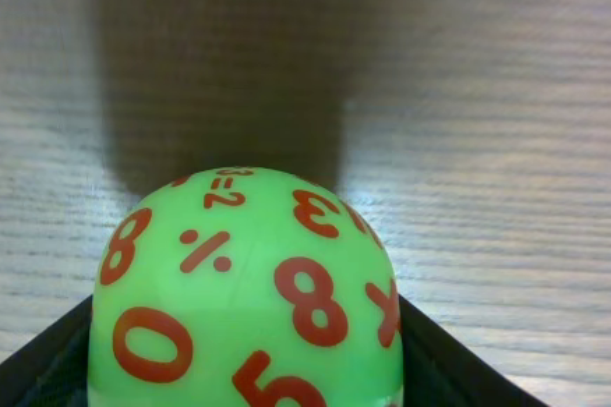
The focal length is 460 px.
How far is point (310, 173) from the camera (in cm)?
12.1
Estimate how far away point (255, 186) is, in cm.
8.4
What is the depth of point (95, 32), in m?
0.106
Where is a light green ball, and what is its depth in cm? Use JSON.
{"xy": [246, 314], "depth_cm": 6.7}
